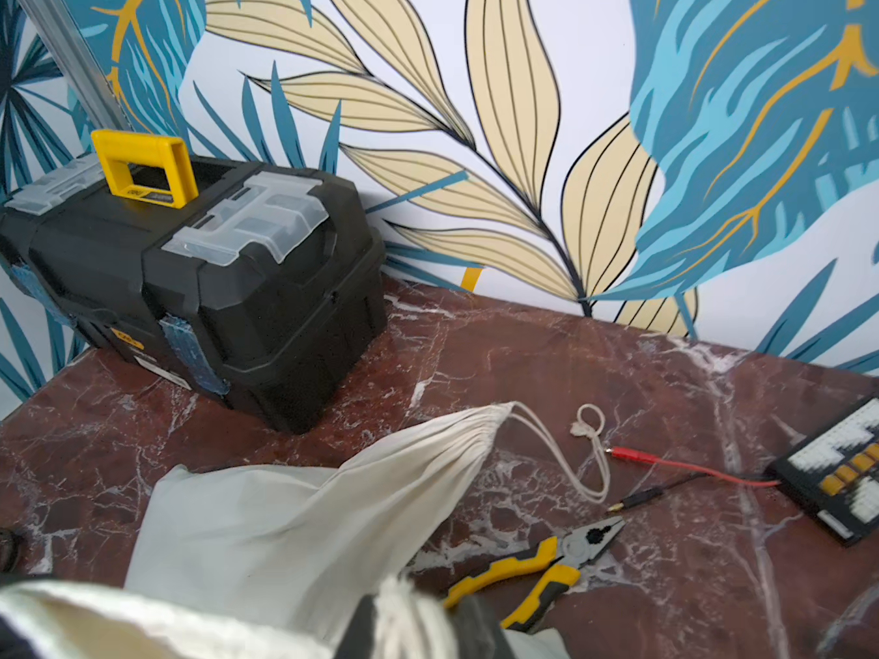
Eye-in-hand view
With respect to the gripper, is the drawstring at column 582, row 429 located on the left or on the right?
Answer: Right, as far as I can tell.
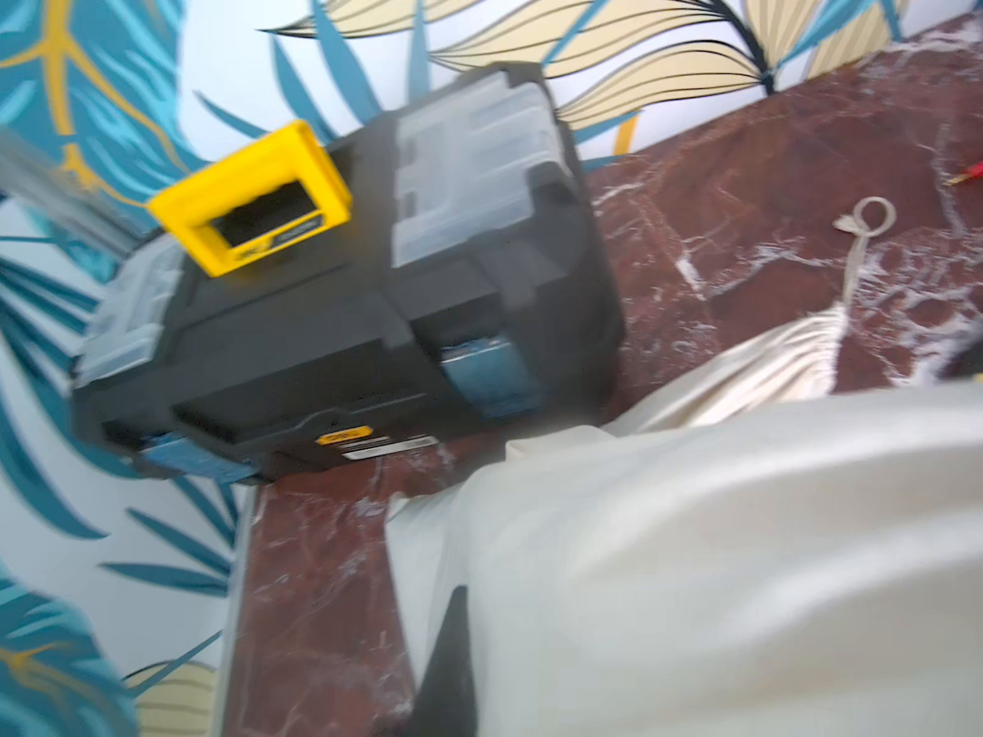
With respect to the gripper, is the toolbox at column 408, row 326 located on the left or on the right?
Answer: Left, as far as I can tell.
